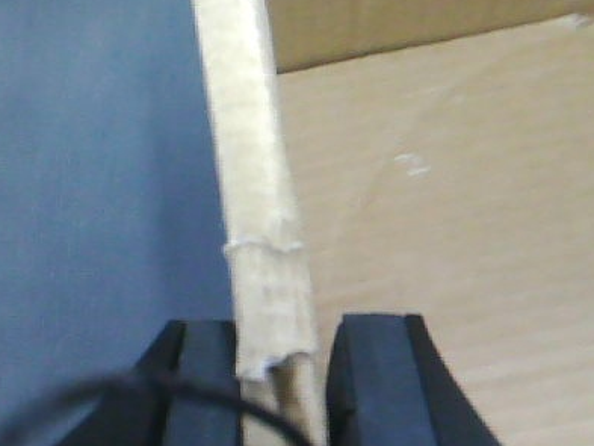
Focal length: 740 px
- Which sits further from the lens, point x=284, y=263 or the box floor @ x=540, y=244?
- From the camera's viewpoint, the farther of the box floor @ x=540, y=244 and point x=284, y=263 is the box floor @ x=540, y=244.
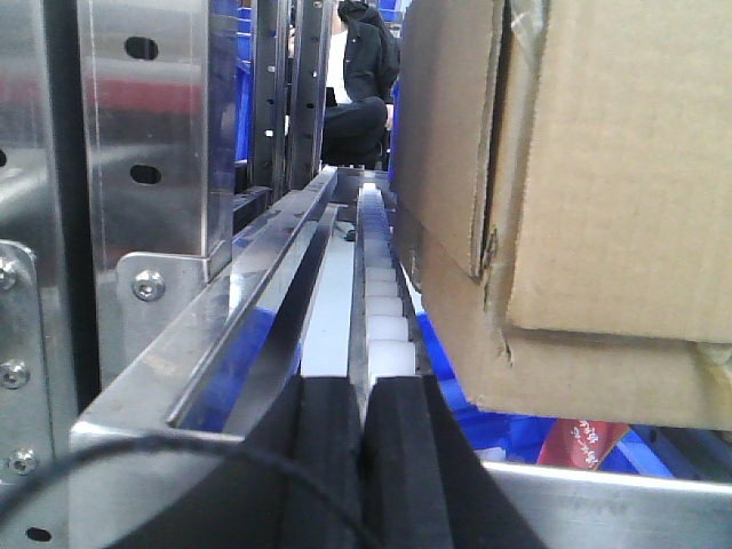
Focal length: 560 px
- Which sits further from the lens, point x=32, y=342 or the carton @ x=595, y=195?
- From the camera's viewpoint, the farther of the carton @ x=595, y=195 and point x=32, y=342 is point x=32, y=342.
